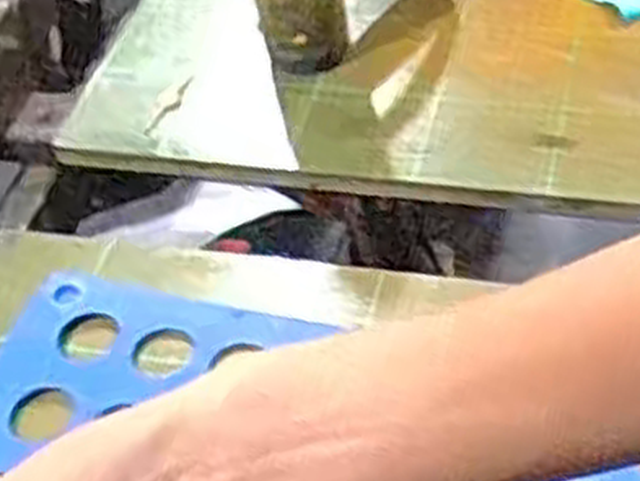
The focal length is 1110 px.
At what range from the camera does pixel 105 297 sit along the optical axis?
77.3cm

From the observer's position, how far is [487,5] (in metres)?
0.948

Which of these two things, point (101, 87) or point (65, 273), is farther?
point (101, 87)

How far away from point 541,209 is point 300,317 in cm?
19.4

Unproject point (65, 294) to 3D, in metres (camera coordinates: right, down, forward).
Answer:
(-0.169, 0.036, 0.774)

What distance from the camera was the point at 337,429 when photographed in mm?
332

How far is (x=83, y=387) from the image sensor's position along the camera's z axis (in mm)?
717

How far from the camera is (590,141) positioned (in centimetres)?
81.0

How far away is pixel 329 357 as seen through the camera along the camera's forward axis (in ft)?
1.130

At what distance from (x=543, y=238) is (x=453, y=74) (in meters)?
0.150

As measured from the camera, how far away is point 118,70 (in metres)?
0.952

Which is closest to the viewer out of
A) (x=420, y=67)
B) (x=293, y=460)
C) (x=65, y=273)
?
(x=293, y=460)

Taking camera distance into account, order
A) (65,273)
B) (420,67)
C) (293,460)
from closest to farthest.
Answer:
1. (293,460)
2. (65,273)
3. (420,67)

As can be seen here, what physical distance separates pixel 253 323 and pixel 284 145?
168 millimetres

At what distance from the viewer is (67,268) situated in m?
0.787

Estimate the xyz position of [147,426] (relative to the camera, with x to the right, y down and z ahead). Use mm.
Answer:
(-50, 55, 335)

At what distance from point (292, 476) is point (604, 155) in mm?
529

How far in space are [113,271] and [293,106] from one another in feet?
0.632

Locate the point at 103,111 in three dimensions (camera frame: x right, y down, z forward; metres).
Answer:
(-0.173, -0.104, 0.925)

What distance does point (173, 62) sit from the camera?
0.948 metres

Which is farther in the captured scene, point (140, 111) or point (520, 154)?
point (140, 111)

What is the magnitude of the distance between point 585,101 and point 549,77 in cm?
4.2
